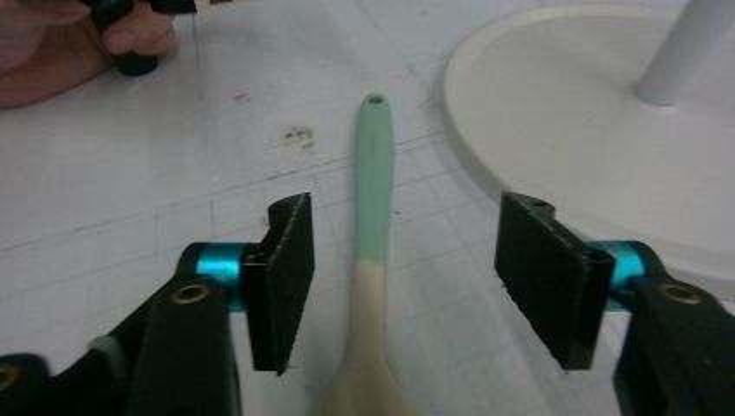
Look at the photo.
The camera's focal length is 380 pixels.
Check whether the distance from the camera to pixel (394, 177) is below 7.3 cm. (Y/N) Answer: N
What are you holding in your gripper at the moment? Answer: Nothing
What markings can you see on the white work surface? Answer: It has faint grid-like lines and a few small dark or reddish smudges.
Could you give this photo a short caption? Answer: Green-handled utensil between open gripper jaws
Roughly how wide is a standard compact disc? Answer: A standard compact disc is 12 centimetres across.
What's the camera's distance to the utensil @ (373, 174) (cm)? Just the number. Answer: 16.6
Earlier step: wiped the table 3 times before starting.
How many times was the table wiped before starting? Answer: 3 times
